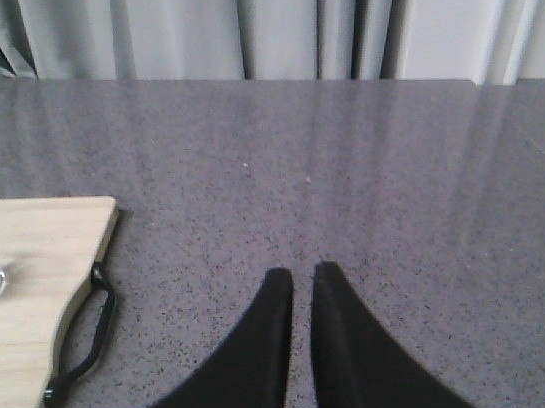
What direction should the gripper shift laterally to get farther from the board at (48, 241)? right
The gripper won't move. Which way, right or left in this image, does the black handle at (59, 384) have to travel to get in line with it? right
